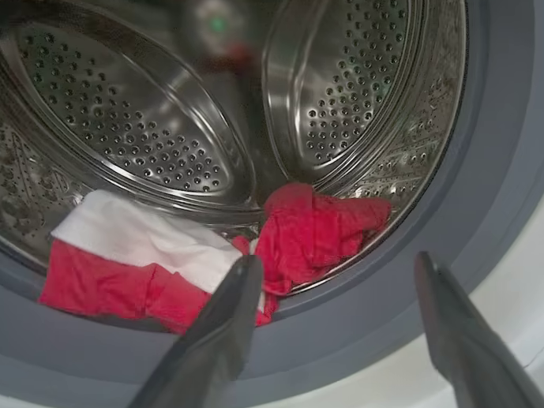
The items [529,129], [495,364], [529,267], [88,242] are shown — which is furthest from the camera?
[88,242]

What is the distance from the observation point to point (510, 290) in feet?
0.66

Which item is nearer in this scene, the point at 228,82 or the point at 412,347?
the point at 412,347

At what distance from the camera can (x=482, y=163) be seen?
0.562ft

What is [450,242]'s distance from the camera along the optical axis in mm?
192

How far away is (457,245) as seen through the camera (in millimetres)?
187

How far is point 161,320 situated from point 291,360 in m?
0.09

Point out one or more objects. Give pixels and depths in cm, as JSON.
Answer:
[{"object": "clothes", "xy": [148, 275], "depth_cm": 25.8}]

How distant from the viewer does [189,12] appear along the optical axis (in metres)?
0.39

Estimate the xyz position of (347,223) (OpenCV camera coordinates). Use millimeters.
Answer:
(52, 14, 263)

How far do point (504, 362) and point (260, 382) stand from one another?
188mm

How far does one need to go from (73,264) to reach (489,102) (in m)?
0.24

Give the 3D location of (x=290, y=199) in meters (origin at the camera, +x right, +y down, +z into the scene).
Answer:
(0.015, -0.003, 0.292)

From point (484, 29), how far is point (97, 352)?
10.13 inches

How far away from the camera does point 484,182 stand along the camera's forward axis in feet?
0.56

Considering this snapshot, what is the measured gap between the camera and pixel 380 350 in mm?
219

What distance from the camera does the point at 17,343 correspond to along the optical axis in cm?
21.5

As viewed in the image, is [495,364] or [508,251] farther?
[508,251]
